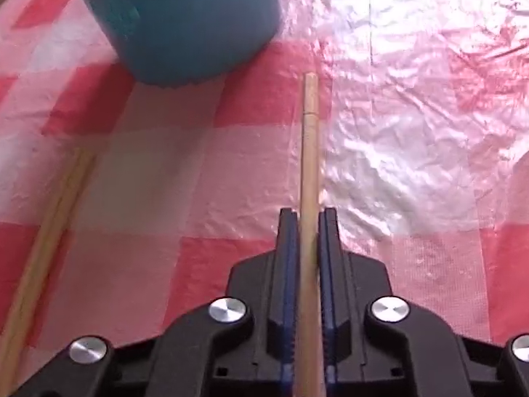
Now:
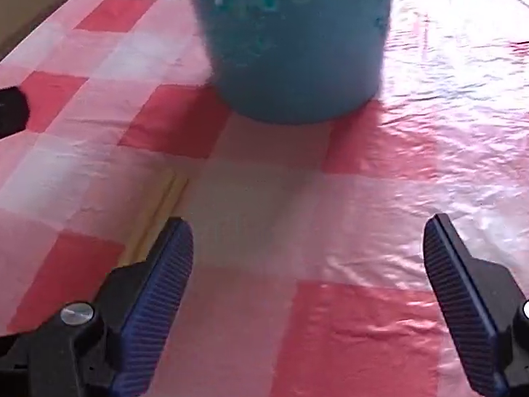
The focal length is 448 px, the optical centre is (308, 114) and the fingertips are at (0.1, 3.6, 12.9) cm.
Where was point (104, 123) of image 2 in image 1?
[30, 115]
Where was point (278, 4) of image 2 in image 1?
out of view
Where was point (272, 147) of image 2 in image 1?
[169, 110]
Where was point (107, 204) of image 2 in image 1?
[30, 191]
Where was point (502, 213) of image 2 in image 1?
[398, 146]
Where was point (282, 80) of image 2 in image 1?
[166, 43]
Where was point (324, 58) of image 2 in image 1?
[200, 11]
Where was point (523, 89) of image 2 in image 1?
[435, 8]
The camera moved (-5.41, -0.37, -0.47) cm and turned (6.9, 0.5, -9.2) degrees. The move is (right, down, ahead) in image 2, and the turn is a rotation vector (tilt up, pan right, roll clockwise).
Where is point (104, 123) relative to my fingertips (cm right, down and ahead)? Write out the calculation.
Match in image 1: (30, 115)
Lens distortion: too large to triangulate
Depth by eye ~ 23.5 cm
Right of the camera ~ -11.6 cm
Down from the camera ~ 0.5 cm
From the fingertips = (right, down, depth) - fingertips = (-11.6, 0.5, 23.5) - (0.1, 3.6, 12.9) = (-11.7, -3.1, 10.6) cm
If I closed now, would that point be between the fingertips? no
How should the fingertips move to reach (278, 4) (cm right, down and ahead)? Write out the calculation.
Match in image 1: out of view, so can't triangulate
Depth by eye ~ 18.3 cm
Right of the camera = (x - centre x) * depth / focal length = (278 - 308) * 18.3 / 448 = -1.2 cm
Down from the camera = (y - centre y) * depth / focal length = (4 - 114) * 18.3 / 448 = -4.5 cm
From the fingertips = (right, down, depth) - fingertips = (-1.2, -4.5, 18.3) - (0.1, 3.6, 12.9) = (-1.3, -8.1, 5.4) cm
If I closed now, would that point be between the fingertips? no
